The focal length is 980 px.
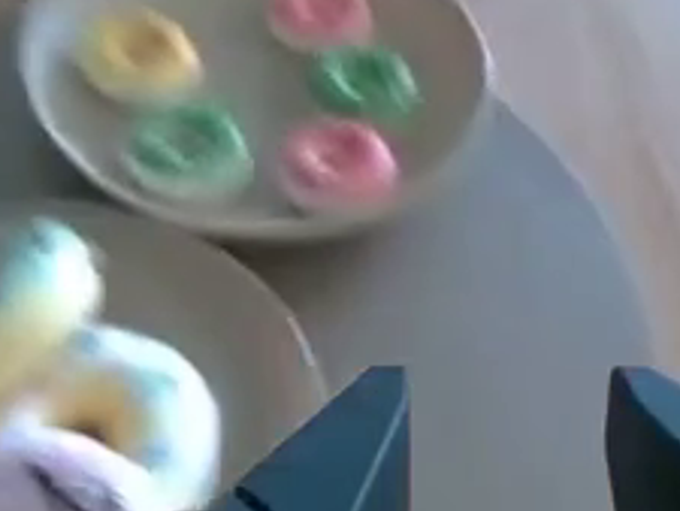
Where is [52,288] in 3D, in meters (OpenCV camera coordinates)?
(-0.087, 0.010, 0.309)

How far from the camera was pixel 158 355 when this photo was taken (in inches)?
12.97

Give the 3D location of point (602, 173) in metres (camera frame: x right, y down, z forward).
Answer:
(0.121, -0.037, 0.438)

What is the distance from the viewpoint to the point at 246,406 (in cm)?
34.6

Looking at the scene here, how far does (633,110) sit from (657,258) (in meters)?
0.091

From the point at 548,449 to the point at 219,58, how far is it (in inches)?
9.01

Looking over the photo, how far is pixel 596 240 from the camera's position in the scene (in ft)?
1.354

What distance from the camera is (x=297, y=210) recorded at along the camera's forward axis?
0.386 m

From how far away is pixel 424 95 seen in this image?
0.434 m

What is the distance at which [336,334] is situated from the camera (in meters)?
0.374

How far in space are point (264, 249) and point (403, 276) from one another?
0.056m

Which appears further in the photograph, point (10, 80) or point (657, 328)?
point (10, 80)

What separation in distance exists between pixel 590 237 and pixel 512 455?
0.112 meters

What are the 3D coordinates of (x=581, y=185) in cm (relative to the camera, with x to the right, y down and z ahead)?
(10.9, -3.1, 43.3)

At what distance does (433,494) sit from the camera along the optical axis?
0.337 m

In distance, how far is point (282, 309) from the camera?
35.5 cm

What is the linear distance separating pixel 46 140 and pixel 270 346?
142 mm

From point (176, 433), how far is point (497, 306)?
141 mm

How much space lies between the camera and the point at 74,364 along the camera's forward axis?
0.319 m
